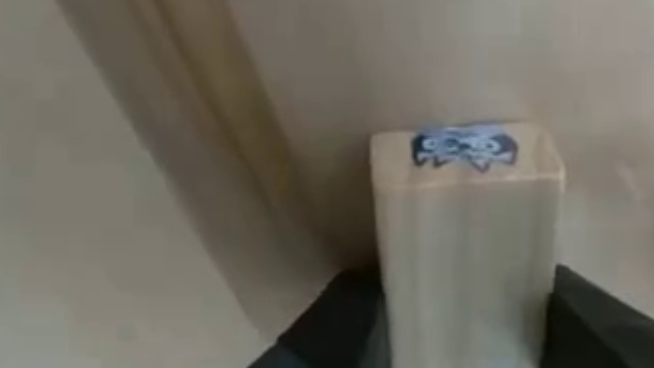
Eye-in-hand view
Q: Q: distance between point (380,126) and the tan block at (467,312)? In mm, please.
A: 29mm
Q: distance camera point (467,267)
In mm, please.
A: 86mm
Q: Taking 50mm as the threshold, is point (578,265) beyond it from the camera? True or false?
A: true
Q: distance camera the tan block at (467,312)
In mm, please.
A: 90mm
Q: Camera distance of point (380,126)? In mm, please.
A: 88mm
Q: What distance is point (533,215) from the camera at? In mm, please.
A: 82mm
